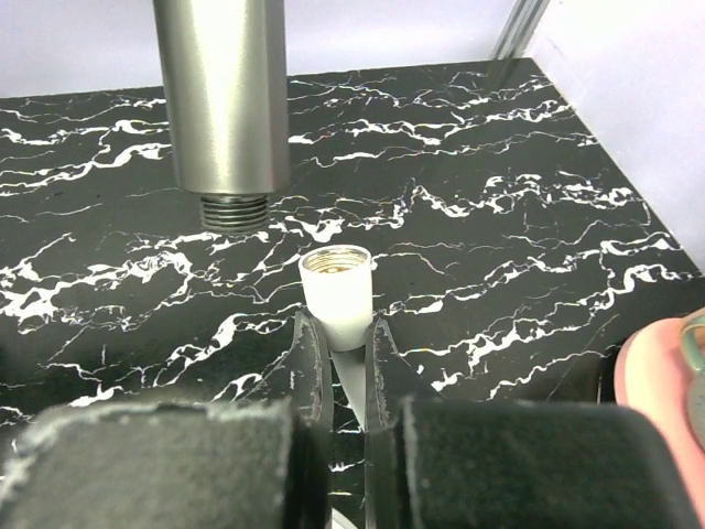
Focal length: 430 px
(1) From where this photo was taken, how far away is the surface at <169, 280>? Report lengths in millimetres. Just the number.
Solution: 379
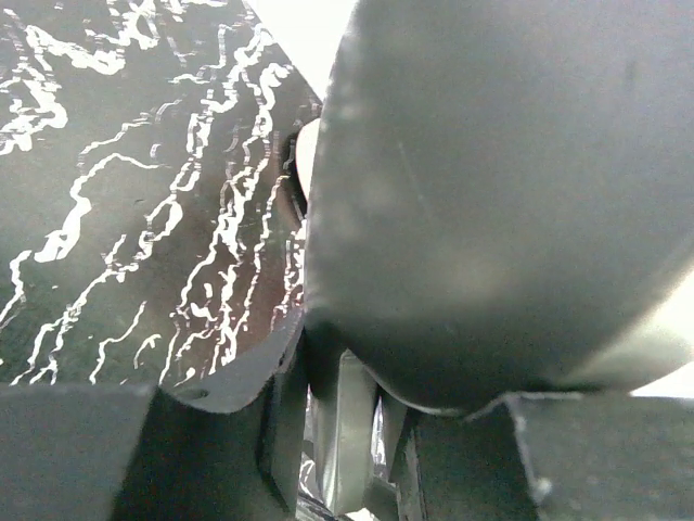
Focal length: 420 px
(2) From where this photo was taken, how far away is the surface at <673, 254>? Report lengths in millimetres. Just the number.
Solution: 44
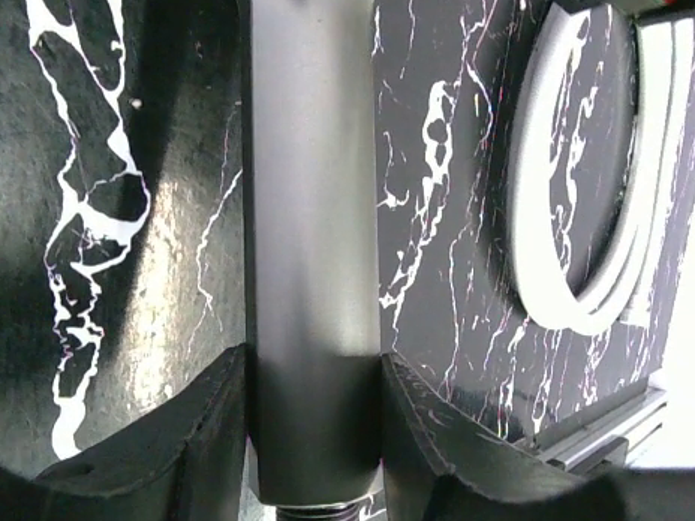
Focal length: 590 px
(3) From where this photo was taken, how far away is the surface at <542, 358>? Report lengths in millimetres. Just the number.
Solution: 409
